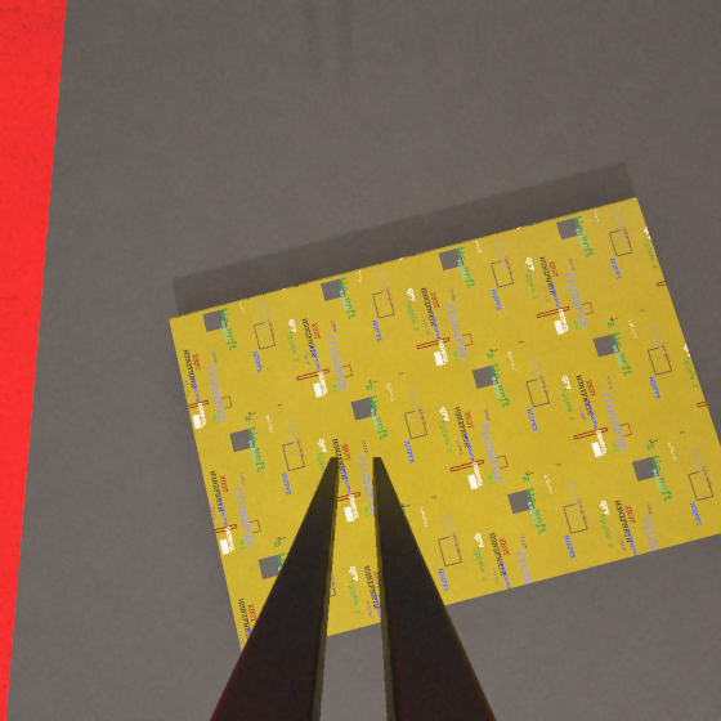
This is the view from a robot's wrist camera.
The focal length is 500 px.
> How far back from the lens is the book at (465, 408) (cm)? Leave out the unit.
24.2
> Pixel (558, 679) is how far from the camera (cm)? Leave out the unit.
24.0
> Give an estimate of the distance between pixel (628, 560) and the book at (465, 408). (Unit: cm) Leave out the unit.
11.0
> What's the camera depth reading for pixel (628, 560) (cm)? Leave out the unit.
24.5
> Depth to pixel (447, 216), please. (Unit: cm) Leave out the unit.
26.6
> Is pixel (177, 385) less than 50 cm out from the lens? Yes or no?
Yes
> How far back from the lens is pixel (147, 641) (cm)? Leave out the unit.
24.7
